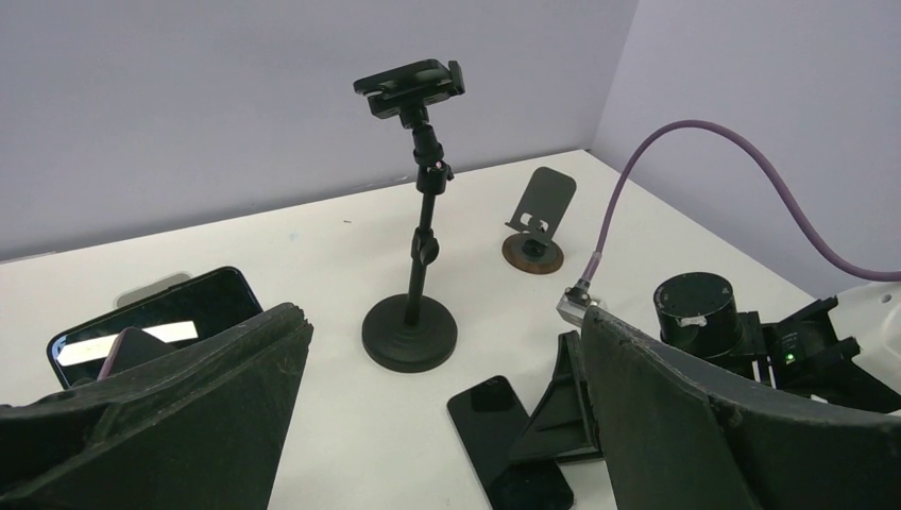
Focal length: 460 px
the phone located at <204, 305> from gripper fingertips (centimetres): 33.7
